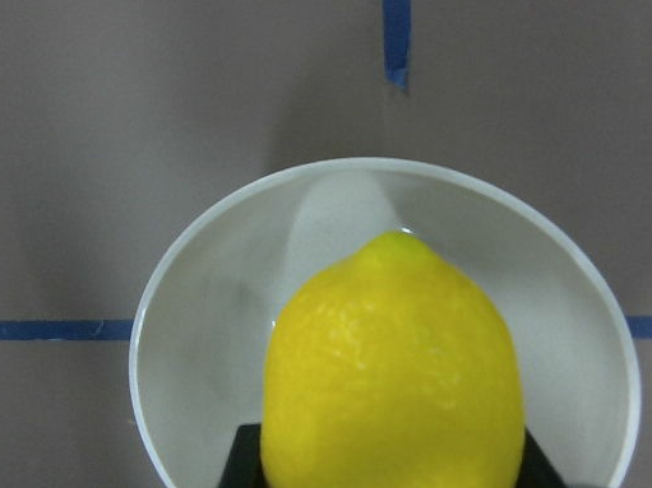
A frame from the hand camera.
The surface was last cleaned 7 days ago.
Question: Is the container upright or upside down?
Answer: Upright

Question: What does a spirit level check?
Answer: Whether a surface is level

Question: Compare the depth of the bowl @ 212,303 and pixel 226,478. Which is farther?
Answer: The bowl @ 212,303.

Question: From where this photo was taken, how far away is the lemon @ 391,379? Say it as you would aloud.
Answer: Twelve centimetres.

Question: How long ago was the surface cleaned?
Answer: 7 days ago

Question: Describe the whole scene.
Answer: A bright yellow, lemon-like object is close to the camera, between dark gripper fingers at the bottom edge. Behind it is a round white bowl on a grey-brown surface. Strips of blue tape run along the surface to the left, right and top of the bowl.

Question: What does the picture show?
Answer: A yellow lemon-like object in front of a white bowl on a grey-brown surface marked with blue tape.

